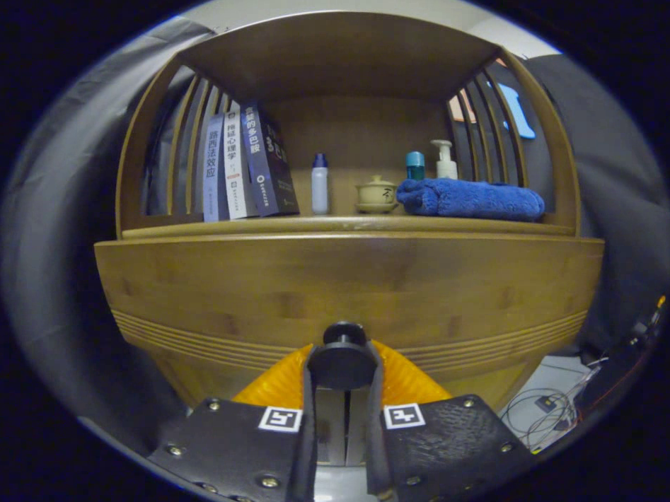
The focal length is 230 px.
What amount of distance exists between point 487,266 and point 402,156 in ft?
1.41

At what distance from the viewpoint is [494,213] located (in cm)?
21.3

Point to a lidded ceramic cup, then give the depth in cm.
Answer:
(377, 196), 40.1 cm

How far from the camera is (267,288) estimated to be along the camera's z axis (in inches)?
6.69

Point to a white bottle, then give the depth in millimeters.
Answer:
(320, 184), 417 millimeters

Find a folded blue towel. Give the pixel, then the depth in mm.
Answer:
(470, 198), 215 mm

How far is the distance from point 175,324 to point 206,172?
1.015 ft

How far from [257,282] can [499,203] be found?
264 millimetres

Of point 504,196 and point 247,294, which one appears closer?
point 247,294

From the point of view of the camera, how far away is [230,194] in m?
0.36

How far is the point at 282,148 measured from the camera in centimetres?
47.5

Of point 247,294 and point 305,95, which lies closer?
point 247,294

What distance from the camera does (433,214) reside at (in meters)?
0.24

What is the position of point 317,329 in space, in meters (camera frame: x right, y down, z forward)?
(-0.014, 0.071, 0.172)

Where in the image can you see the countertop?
[309,225]

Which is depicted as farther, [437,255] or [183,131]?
[183,131]

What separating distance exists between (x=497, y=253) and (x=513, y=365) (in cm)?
16.3

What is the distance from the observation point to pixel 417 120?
472 mm

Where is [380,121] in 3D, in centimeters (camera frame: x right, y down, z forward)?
(10.7, -36.5, 47.9)

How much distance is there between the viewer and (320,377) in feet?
0.39

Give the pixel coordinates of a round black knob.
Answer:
(344, 336)

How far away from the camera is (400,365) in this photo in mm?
115
